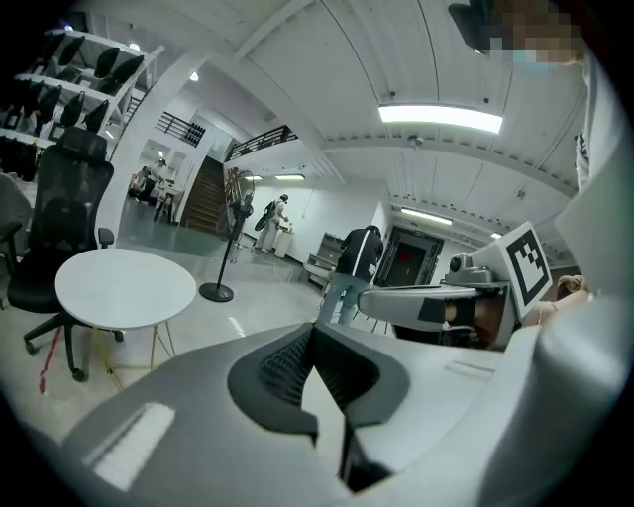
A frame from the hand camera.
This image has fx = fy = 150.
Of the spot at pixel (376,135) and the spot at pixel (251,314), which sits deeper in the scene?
spot at pixel (376,135)

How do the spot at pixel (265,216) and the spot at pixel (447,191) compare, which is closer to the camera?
spot at pixel (447,191)

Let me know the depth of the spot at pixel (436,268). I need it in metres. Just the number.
4.20

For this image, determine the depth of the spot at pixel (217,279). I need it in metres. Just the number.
1.88

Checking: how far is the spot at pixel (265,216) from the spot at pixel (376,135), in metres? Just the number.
3.00

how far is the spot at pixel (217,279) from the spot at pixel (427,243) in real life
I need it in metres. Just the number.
6.17

